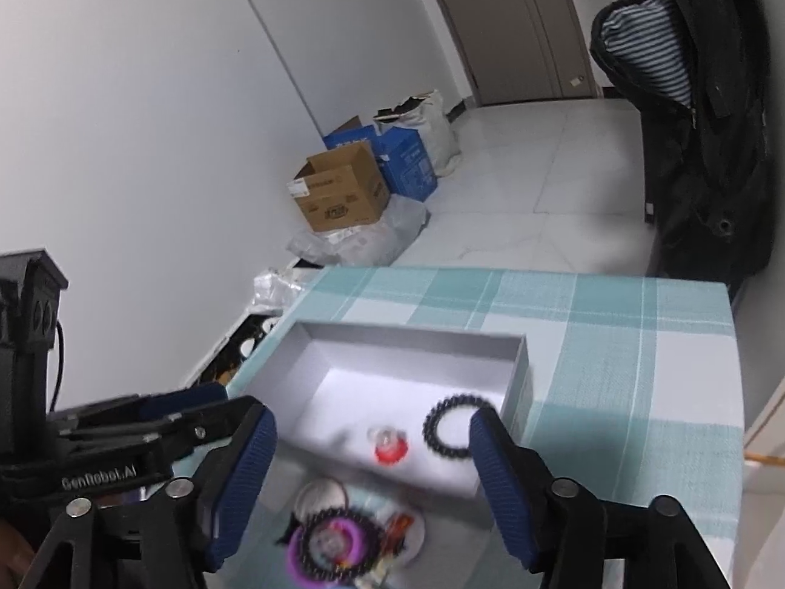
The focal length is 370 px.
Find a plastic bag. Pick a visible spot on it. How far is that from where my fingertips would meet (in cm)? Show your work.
Where the fingertips would meet: at (377, 417), depth ≈ 12.9 cm
Plastic bag: at (362, 245), depth ≈ 111.2 cm
Forward = object depth − fingertip depth = 111.2 − 12.9 = 98.3 cm
Right of the fingertips ≈ -3.6 cm
Down from the fingertips ≈ -24.3 cm
Straight-line distance = √(forward² + right² + down²) = √(98.3² + (-3.6)² + (-24.3)²) = 101.3 cm
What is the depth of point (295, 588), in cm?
18.8
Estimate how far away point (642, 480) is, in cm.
15.5
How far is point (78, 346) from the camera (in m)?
0.759
